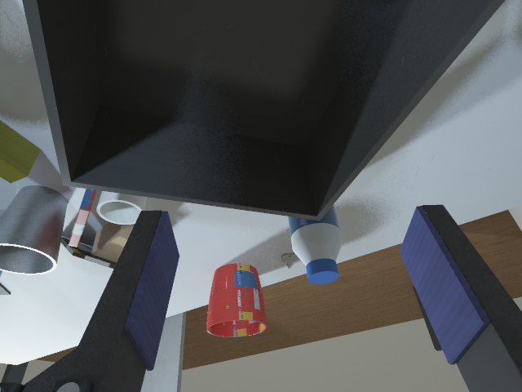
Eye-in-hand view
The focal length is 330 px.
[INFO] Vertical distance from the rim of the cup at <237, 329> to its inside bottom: 9.0 centimeters
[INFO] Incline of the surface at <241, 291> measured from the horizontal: 84°
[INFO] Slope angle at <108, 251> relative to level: 0°
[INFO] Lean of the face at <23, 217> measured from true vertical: 8°
